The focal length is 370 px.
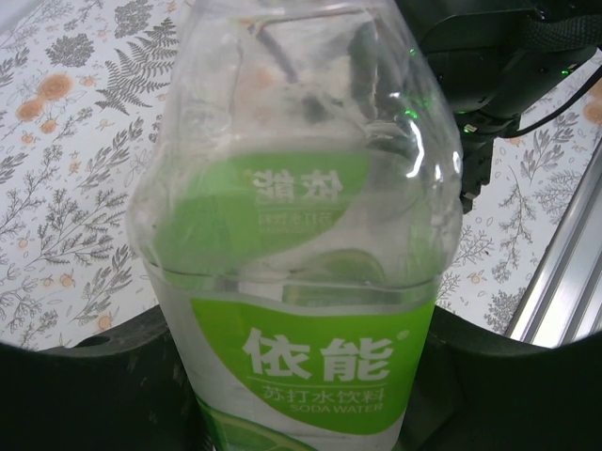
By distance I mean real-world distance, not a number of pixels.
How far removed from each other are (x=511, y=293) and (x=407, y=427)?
317 millimetres

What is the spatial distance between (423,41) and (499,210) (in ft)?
0.918

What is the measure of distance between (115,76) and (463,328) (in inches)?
19.82

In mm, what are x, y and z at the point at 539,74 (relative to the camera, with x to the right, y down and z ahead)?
(126, -79, 190)

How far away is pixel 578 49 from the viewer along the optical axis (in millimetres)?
178

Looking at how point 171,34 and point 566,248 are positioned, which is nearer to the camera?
point 566,248

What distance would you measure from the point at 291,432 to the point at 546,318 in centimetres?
35.3

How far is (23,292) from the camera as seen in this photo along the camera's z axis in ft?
1.193

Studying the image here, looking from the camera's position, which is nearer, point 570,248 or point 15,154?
point 570,248

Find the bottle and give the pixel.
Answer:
(301, 283)

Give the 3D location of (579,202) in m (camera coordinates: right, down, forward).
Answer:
(0.293, -0.025, 0.378)

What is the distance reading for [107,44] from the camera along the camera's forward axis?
0.475 metres

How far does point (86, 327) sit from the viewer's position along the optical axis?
0.350m

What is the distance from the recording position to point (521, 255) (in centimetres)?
36.1

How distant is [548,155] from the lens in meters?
0.398

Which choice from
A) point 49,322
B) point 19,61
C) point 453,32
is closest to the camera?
point 453,32

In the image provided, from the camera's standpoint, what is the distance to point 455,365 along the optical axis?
6.4 centimetres

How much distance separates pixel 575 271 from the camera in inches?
13.94
